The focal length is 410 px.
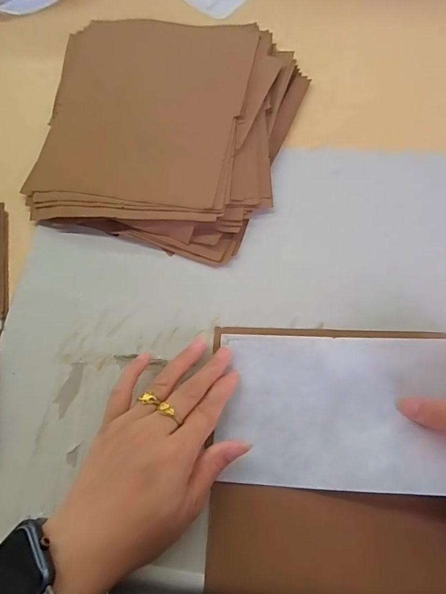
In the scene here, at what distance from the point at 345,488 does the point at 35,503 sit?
22.0cm

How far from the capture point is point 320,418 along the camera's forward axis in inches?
12.06

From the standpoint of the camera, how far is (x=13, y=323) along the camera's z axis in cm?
35.1

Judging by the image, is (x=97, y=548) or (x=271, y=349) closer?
(x=97, y=548)

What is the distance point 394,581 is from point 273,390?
0.487 feet

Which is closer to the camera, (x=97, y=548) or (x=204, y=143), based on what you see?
(x=97, y=548)

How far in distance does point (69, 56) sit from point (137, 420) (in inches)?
15.60

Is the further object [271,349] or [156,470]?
[271,349]

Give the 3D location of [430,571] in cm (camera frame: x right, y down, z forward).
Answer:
(14.0, 18.5, 27.3)

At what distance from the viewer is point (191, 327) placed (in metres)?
0.343

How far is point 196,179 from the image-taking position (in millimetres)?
365

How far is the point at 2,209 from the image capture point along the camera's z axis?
1.283 feet

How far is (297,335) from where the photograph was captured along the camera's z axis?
0.329 m

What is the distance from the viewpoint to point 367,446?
0.287m

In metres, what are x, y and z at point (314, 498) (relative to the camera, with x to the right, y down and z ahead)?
(0.066, 0.144, 0.291)

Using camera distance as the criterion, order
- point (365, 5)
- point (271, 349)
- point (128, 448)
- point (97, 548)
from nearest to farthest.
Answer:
point (97, 548) → point (128, 448) → point (271, 349) → point (365, 5)

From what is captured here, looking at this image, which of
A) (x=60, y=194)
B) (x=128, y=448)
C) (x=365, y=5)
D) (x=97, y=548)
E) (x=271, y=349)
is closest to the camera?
(x=97, y=548)

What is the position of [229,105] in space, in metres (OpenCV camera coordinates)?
(0.006, -0.185, 0.392)

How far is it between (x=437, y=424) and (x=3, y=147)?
0.452 m

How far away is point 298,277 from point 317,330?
5.0 centimetres

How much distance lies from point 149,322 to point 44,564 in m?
0.178

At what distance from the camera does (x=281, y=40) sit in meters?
0.439

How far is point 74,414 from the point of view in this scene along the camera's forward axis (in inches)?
12.64
